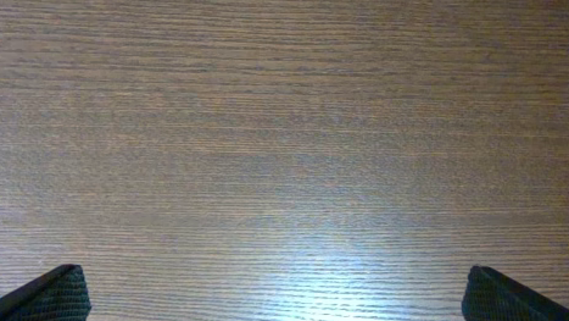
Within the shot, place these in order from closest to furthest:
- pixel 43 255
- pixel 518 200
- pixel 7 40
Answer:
pixel 7 40 → pixel 43 255 → pixel 518 200

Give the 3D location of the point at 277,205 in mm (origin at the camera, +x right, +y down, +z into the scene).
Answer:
(-5, 29, 256)

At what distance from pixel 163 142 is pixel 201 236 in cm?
6.5

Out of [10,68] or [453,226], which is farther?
[453,226]

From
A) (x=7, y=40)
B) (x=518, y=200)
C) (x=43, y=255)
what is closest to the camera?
(x=7, y=40)

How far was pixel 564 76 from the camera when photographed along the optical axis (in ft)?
0.85

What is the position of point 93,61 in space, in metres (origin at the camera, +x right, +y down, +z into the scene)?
(-0.114, -0.059, 0.228)

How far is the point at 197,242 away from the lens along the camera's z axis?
0.838ft

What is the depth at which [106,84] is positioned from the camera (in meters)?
0.23

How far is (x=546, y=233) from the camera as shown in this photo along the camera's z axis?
0.28 metres

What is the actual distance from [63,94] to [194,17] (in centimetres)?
9.1

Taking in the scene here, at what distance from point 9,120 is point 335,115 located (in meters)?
0.20

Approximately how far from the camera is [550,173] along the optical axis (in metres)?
0.27

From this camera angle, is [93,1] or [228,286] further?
[228,286]

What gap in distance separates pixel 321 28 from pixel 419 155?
103 millimetres

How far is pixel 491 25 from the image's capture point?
247mm

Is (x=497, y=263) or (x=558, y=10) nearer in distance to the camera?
(x=558, y=10)

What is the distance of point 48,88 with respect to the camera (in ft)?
0.75

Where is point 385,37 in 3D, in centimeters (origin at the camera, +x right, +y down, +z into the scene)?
(6.2, -7.6, 24.2)

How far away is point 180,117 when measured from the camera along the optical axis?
23.9 cm

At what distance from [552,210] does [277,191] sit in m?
0.19

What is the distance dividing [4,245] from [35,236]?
21 mm

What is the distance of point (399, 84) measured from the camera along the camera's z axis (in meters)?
0.25
